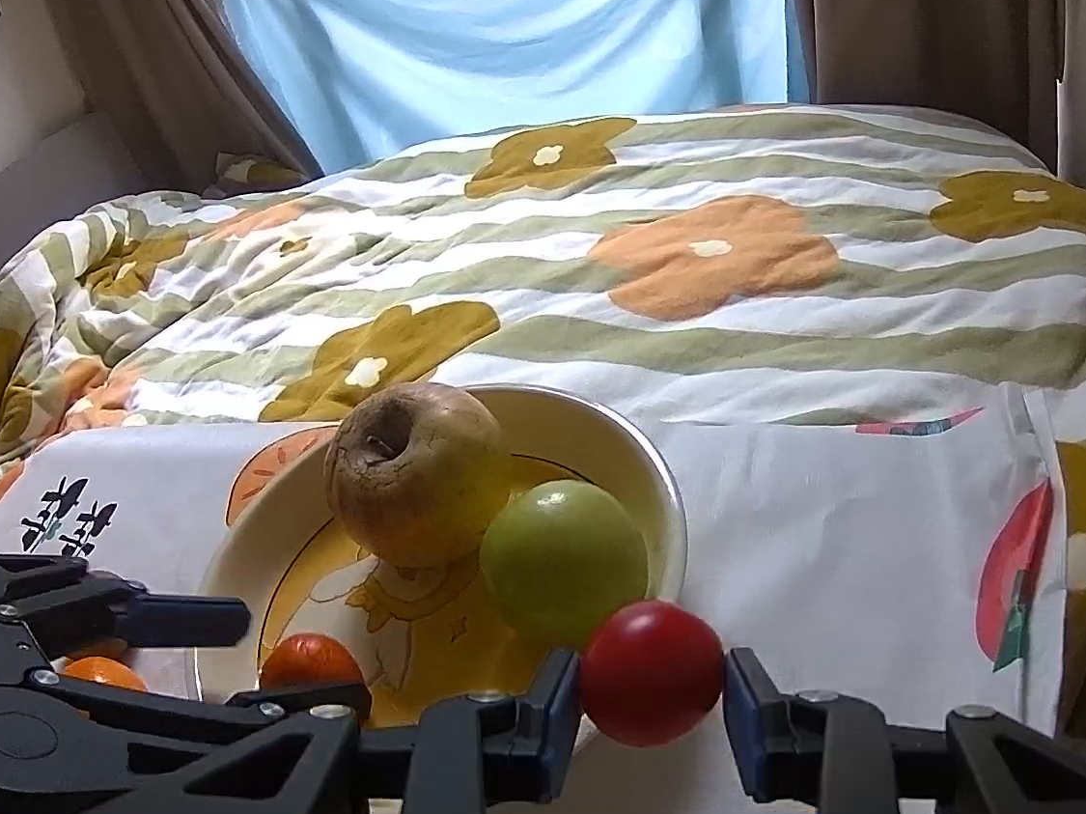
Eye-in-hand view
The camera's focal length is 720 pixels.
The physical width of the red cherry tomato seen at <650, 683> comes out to 1.2 inches.
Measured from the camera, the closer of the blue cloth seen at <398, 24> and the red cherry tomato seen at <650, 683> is the red cherry tomato.
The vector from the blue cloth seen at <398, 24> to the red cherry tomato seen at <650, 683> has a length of 67.4 inches.
